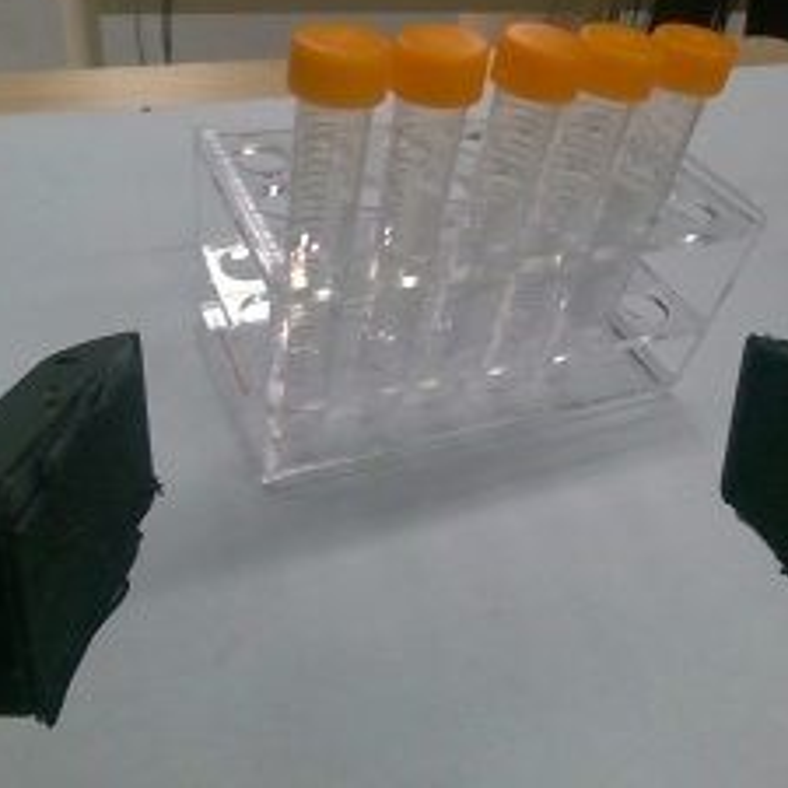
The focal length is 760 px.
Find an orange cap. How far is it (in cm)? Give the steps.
Pixel: (337, 50)
Endpoints: (288, 66), (386, 66)
Apparent size = 386 − 288 = 98 px
True size ≈ 2.0 cm
Depth = focal length × true size ÷ apparent size = 760 × 2.0 ÷ 98 = 15.5 cm
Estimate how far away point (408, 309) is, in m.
0.203
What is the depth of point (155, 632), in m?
0.184
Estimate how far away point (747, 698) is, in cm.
19.1
